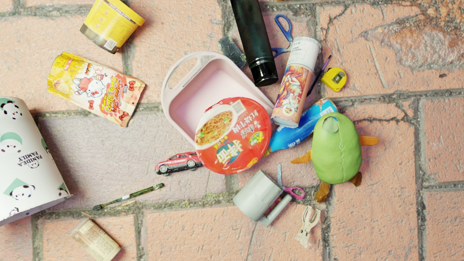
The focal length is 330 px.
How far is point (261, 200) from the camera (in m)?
0.794
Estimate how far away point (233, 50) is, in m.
0.831
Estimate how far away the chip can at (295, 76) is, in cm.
81.1
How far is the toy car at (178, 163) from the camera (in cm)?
83.6
